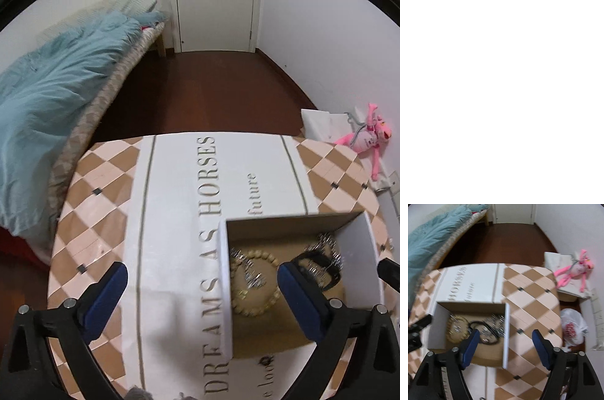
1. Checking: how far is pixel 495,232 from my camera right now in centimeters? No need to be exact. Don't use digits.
one hundred thirty-four centimetres
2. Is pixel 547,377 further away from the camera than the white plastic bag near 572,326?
no
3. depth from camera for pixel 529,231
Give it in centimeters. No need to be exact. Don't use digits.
one hundred thirty-five centimetres
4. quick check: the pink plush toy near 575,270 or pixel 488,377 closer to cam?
pixel 488,377
